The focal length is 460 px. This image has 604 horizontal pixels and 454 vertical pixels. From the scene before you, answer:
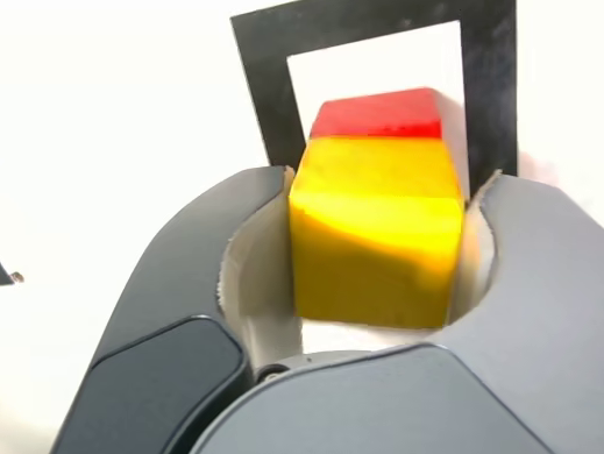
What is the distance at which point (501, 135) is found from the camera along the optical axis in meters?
0.169

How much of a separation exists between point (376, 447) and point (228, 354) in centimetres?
2.6

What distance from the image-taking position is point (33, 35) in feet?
0.584

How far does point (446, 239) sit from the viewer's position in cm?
10.1

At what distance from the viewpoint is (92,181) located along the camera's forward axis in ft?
0.689

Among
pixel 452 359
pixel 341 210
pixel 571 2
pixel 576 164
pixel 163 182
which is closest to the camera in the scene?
pixel 452 359

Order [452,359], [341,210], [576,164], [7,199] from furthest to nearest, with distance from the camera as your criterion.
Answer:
[7,199] > [576,164] > [341,210] > [452,359]

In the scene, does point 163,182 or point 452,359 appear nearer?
point 452,359

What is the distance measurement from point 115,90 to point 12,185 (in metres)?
0.084

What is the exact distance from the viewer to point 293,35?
16.2cm

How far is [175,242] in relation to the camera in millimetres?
92

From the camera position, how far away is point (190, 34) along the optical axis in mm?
168

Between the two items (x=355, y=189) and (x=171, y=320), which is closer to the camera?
(x=171, y=320)

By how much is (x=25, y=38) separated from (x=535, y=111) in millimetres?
201

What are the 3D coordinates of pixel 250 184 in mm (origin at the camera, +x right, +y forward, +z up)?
(-12, 108, 10)

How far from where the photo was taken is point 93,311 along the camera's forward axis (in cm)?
25.7

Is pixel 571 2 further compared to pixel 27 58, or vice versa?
pixel 27 58

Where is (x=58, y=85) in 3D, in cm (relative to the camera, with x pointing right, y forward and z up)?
(-10.3, 18.8, 6.0)

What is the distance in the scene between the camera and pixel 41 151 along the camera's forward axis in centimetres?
20.7

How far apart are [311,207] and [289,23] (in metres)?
0.087

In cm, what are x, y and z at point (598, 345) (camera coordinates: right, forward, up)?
(4.0, 6.2, -1.6)

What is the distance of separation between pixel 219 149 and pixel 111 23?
0.208 feet

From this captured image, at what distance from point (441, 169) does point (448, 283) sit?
1.14 inches
